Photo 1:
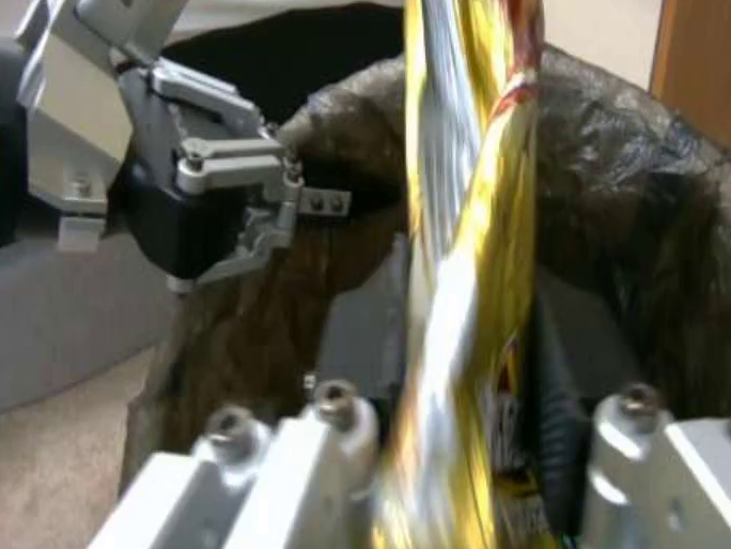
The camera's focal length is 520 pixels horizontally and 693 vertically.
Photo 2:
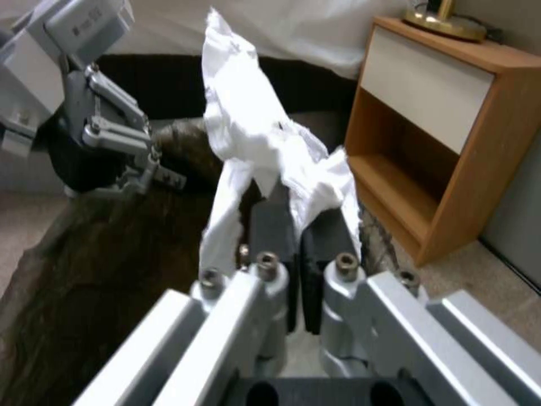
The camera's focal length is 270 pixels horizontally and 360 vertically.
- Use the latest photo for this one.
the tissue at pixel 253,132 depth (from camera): 131 millimetres
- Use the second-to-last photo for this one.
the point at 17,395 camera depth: 780 millimetres
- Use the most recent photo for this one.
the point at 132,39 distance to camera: 623 millimetres
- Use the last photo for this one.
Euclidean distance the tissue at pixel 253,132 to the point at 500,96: 692 millimetres
